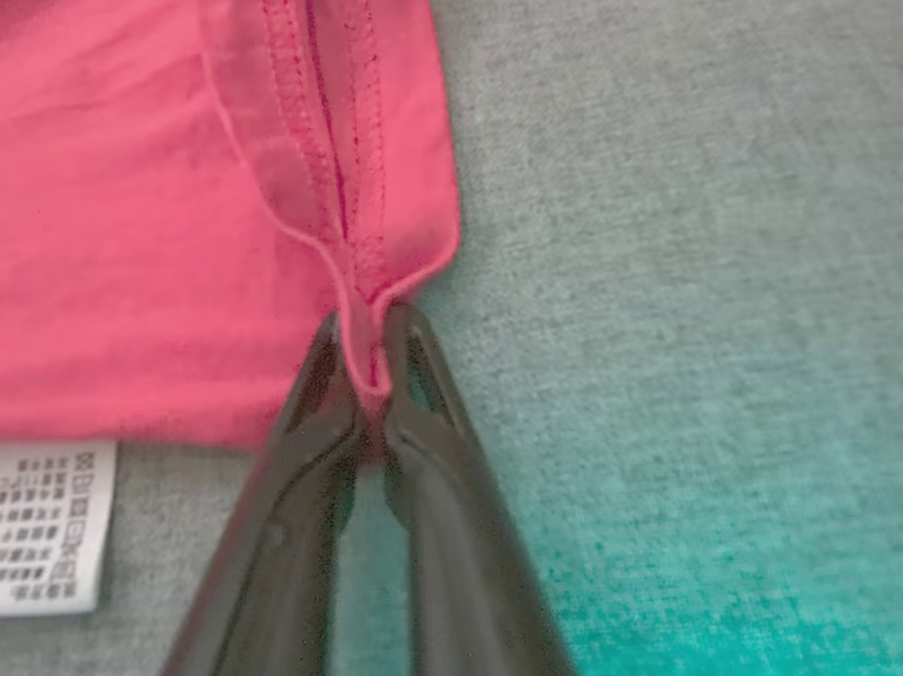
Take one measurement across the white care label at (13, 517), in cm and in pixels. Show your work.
Physical span ≈ 2.4 cm
Edges: (12, 445), (16, 617)
Apparent span = √((16 − 12)² + (617 − 445)²) = 172 px
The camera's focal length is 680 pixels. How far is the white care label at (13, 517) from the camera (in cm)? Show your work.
Distance = focal length × physical span ÷ apparent span = 680 × 2.4 ÷ 172 = 9.5 cm
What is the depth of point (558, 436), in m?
0.088
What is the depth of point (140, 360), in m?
0.104
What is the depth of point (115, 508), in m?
0.096
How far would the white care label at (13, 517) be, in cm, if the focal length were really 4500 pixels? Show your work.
Distance = focal length × physical span ÷ apparent span = 4500 × 2.4 ÷ 172 = 62.8 cm
